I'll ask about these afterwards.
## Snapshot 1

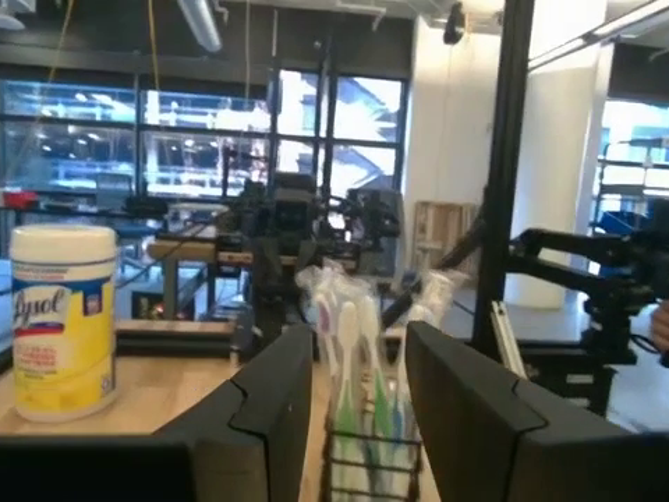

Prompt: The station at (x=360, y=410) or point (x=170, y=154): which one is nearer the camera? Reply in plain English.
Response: The station at (x=360, y=410), it seems.

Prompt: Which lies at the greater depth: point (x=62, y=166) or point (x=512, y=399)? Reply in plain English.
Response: Point (x=62, y=166) lies farther out.

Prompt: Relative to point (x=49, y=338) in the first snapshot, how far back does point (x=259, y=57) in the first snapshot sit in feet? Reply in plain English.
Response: Depth difference is 12.9 feet.

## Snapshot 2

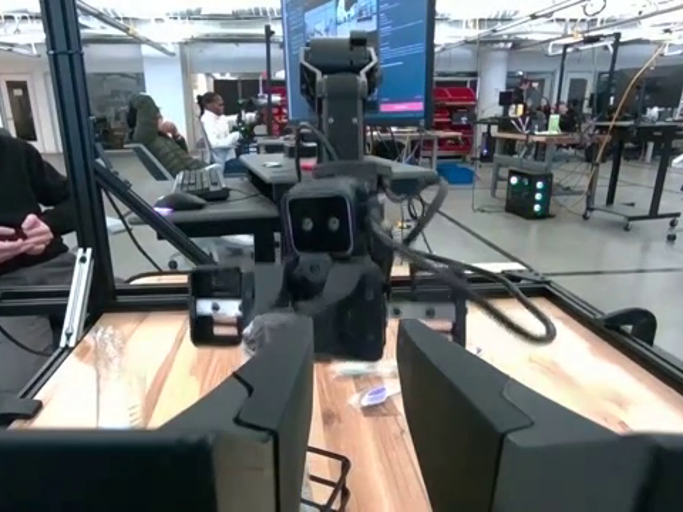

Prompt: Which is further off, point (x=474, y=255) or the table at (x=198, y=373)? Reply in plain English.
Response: Point (x=474, y=255).

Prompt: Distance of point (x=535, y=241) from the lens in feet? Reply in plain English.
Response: Roughly 13.8 feet.

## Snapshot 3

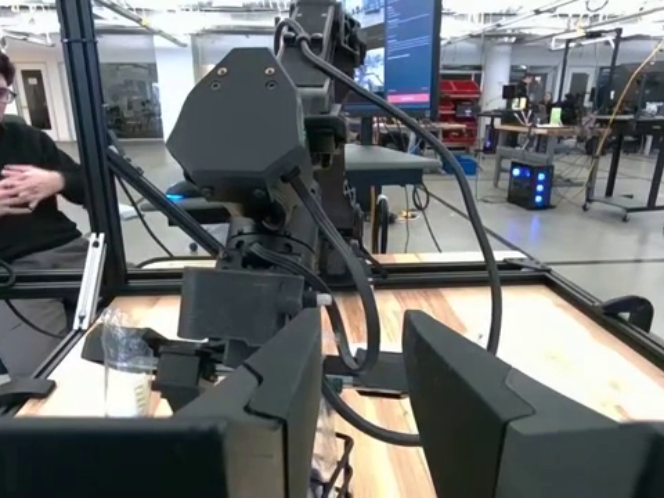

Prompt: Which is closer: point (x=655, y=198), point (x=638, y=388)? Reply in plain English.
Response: Should be point (x=638, y=388).

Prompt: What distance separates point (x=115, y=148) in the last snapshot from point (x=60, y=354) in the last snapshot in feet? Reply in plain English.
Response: Roughly 1.0 feet in a straight line.

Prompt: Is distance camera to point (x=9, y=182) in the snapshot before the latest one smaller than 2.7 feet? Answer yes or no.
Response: No.

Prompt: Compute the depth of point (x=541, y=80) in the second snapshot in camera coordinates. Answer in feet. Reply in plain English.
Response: The camera is 17.0 feet from point (x=541, y=80) in the second snapshot.

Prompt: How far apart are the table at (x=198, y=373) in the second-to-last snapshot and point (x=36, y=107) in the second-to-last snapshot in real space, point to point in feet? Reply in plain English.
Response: Estimated: 15.2 feet.

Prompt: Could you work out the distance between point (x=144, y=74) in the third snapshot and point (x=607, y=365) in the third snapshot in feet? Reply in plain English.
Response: approx 16.3 feet

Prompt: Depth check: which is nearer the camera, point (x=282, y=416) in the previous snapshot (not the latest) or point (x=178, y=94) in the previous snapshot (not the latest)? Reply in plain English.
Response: Point (x=282, y=416) in the previous snapshot (not the latest) is nearer.

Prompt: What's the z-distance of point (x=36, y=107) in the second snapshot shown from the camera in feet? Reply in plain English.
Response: It's 13.3 feet away.

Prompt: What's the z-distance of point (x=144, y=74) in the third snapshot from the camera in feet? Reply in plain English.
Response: About 14.9 feet.

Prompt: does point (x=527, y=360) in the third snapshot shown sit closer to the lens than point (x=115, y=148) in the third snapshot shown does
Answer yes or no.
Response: Yes.

